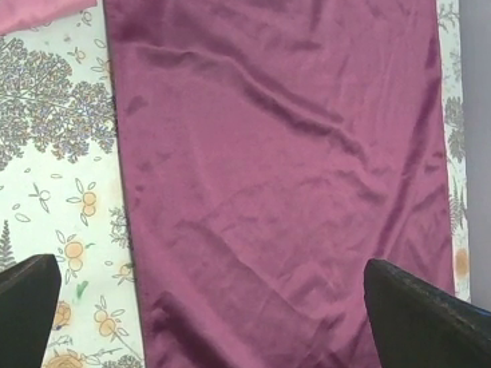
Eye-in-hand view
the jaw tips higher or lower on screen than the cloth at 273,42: lower
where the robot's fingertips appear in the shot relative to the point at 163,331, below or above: above
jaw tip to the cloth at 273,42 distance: 37.7 cm
